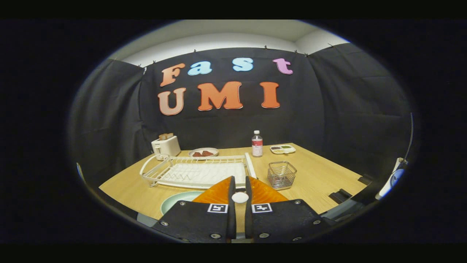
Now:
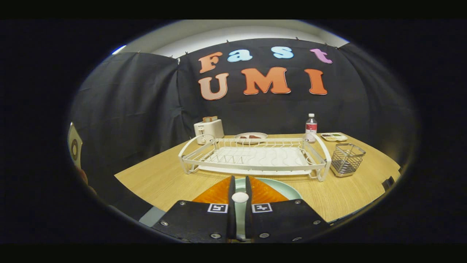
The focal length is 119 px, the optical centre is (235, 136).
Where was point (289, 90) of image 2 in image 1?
[241, 105]
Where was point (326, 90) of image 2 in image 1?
[279, 103]
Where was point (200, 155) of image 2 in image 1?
[157, 172]
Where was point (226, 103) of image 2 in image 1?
[182, 119]
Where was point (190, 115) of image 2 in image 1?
[150, 130]
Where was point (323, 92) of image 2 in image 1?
[275, 105]
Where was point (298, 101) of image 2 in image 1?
[250, 116]
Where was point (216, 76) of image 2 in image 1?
[174, 91]
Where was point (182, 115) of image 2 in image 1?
[142, 129]
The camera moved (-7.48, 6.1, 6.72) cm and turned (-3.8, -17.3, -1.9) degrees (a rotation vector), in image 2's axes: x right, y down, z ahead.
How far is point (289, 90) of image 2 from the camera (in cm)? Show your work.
Match in image 1: (241, 105)
Lens distortion: too large to triangulate
Estimated depth ≈ 74.6 cm
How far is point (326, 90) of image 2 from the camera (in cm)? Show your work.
Match in image 1: (279, 103)
Lens distortion: too large to triangulate
Estimated depth ≈ 64.1 cm
